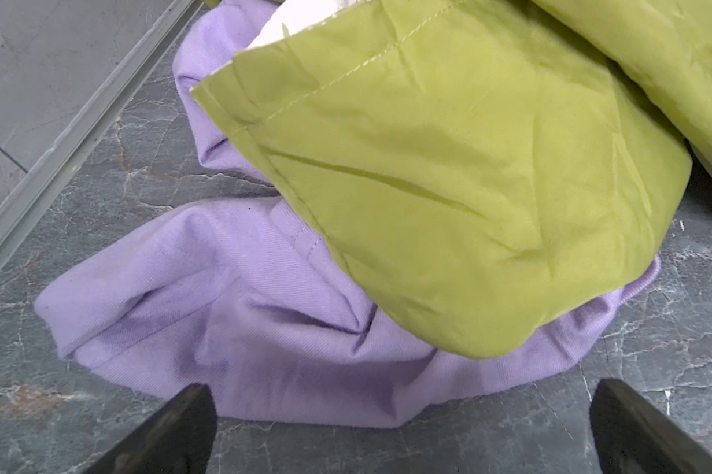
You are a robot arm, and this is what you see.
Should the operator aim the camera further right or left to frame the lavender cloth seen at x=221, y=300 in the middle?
left
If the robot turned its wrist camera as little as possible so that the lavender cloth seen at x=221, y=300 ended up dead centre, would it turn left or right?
left
